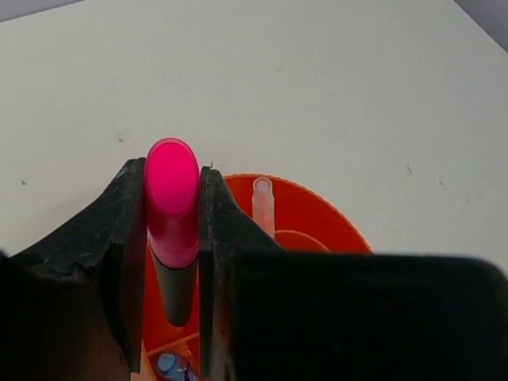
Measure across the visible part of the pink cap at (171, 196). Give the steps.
Actual size ≈ 3.6 cm
Edges: (170, 267), (172, 138)
Size in the image = √((172 − 170)² + (267 − 138)²) = 129 px
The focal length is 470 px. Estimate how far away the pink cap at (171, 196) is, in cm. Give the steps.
Distance from the camera = focal length × actual size / size in the image = 470 × 3.6 / 129 = 13.1 cm
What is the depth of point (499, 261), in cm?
42.6
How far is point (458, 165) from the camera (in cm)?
47.6
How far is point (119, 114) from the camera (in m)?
0.390
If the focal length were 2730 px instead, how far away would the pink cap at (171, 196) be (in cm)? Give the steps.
Distance from the camera = focal length × actual size / size in the image = 2730 × 3.6 / 129 = 76.2 cm
